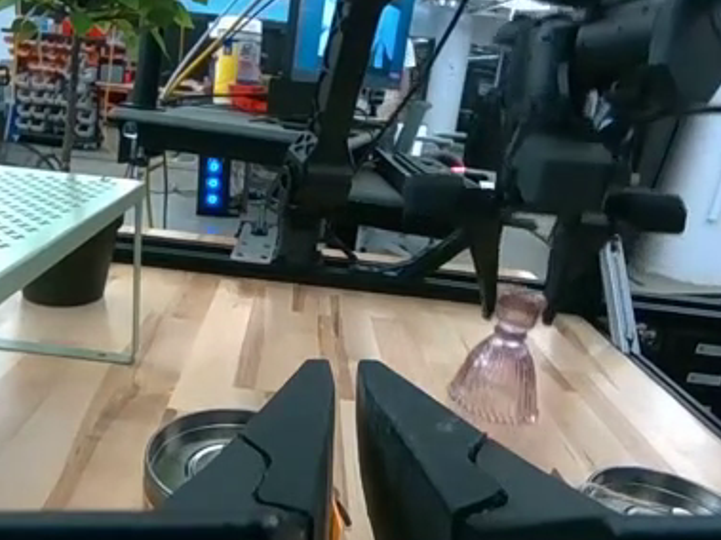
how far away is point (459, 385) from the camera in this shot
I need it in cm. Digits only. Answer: 46.8
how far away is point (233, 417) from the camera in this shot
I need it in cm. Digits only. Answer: 29.3
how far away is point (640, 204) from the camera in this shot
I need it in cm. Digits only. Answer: 52.9
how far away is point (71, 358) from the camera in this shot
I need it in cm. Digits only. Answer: 42.4
